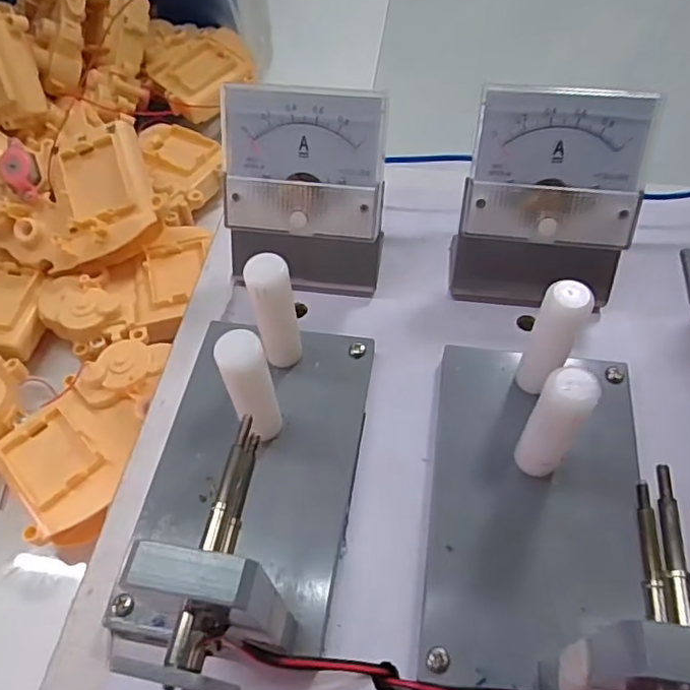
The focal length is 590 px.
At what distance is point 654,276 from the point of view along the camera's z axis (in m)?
0.267

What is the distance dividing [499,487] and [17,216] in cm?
28.1

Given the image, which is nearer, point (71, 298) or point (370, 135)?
point (370, 135)

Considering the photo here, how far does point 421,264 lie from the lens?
0.890 feet

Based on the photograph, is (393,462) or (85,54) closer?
(393,462)

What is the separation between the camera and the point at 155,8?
485 mm

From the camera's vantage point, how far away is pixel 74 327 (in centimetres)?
30.5

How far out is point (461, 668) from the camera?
0.564 feet

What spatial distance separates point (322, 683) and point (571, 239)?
18.4cm

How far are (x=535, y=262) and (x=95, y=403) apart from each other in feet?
0.711

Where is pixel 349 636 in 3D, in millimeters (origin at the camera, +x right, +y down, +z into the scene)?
(1, 93, 187)

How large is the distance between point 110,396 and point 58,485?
47 mm

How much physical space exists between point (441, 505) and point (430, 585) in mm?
27

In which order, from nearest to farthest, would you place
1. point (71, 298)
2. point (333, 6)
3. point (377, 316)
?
point (377, 316)
point (71, 298)
point (333, 6)

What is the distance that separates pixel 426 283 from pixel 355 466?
0.306ft

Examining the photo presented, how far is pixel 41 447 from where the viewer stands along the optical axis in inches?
10.71

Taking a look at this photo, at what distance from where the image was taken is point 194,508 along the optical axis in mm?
202

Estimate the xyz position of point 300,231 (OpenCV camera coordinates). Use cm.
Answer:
(-1.9, -4.7, 24.5)

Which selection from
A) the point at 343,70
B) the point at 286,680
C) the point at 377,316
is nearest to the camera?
the point at 286,680

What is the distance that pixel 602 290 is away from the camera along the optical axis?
251 mm

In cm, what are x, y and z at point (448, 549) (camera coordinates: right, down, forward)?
(3.4, 6.7, 19.2)

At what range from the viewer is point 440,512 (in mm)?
199

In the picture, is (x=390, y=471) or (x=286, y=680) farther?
(x=390, y=471)
